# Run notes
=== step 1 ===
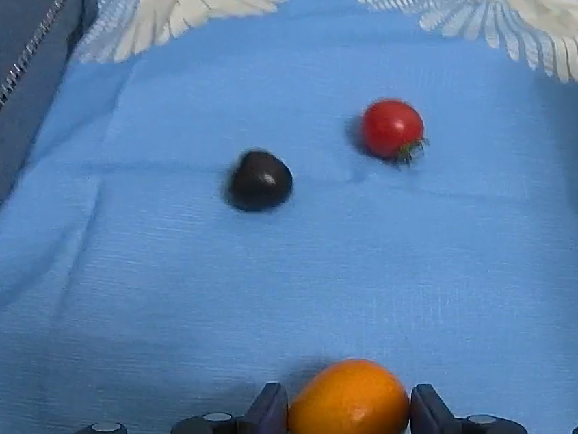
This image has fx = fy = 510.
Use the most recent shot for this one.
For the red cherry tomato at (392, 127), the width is 3.4 cm.
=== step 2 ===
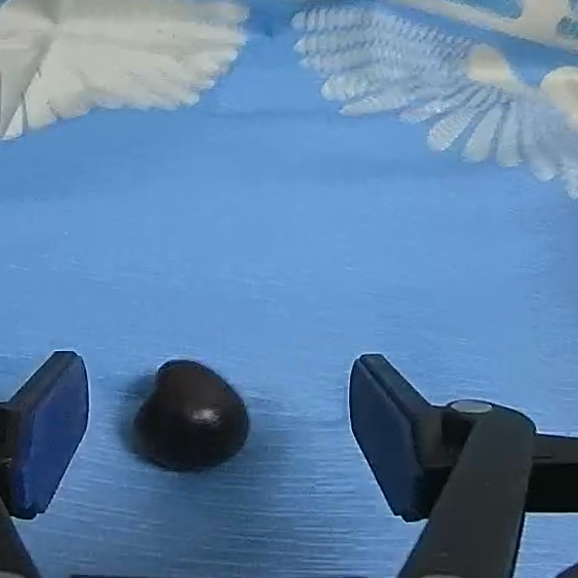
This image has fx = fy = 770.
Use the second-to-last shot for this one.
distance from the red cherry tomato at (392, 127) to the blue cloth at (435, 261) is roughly 7.1 cm
